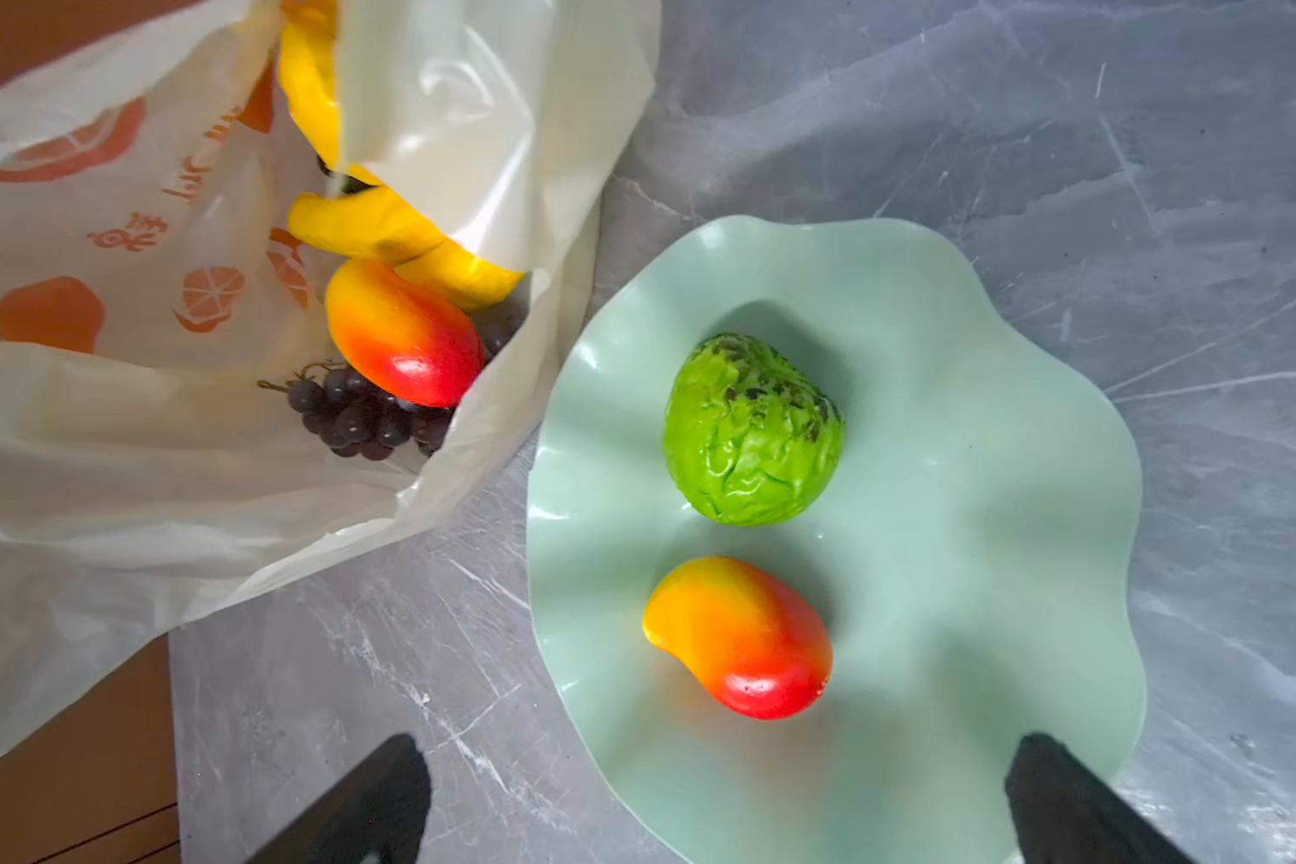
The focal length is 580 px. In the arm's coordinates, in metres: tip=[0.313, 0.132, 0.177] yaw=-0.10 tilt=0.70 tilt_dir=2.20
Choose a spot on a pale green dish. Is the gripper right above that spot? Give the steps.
Pale green dish: pixel (953, 555)
Going straight down, the gripper lands at: (912, 579)
Error right in the image ≈ 0.016 m
Error up in the image ≈ 0.011 m
Image right, in the arm's axes = (cos(yaw), sin(yaw)) = (cos(-0.10), sin(-0.10)) = (0.995, -0.100)
Image up, in the arm's axes = (-sin(yaw), cos(yaw)) = (0.100, 0.995)
Move = error right * image right + error up * image up = 0.016 * (0.995, -0.100) + 0.011 * (0.100, 0.995) = (0.017, 0.009) m
Goal = tip + move = (0.313, 0.132) + (0.017, 0.009) = (0.330, 0.141) m
Length of the move = sqrt(0.017^2 + 0.009^2) = 0.019 m
Lined up (within 0.02 m)? 0.019 < 0.02, so yes
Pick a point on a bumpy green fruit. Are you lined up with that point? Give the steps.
Bumpy green fruit: pixel (753, 427)
Going straight down, the gripper lands at: (912, 579)
Error right in the image ≈ -0.041 m
Error up in the image ≈ 0.057 m
Image right, in the arm's axes = (cos(yaw), sin(yaw)) = (cos(-0.10), sin(-0.10)) = (0.995, -0.100)
Image up, in the arm's axes = (-sin(yaw), cos(yaw)) = (0.100, 0.995)
Move = error right * image right + error up * image up = -0.041 * (0.995, -0.100) + 0.057 * (0.100, 0.995) = (-0.035, 0.061) m
Goal = tip + move = (0.313, 0.132) + (-0.035, 0.061) = (0.278, 0.193) m
Length of the move = sqrt((-0.035)^2 + 0.061^2) = 0.070 m
Lined up (within 0.02 m)? 0.070 >= 0.02, so no
